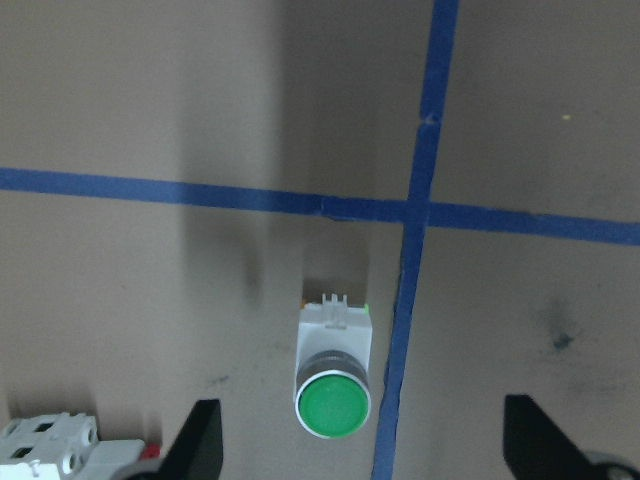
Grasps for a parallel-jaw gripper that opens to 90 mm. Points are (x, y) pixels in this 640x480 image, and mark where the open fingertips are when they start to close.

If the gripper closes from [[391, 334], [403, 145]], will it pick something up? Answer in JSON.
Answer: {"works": false, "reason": "finger_hits_object"}

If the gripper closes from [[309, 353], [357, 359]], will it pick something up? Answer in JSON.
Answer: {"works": false, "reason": "too_narrow"}

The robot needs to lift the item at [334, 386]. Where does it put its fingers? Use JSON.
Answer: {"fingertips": [[269, 353], [397, 359]]}

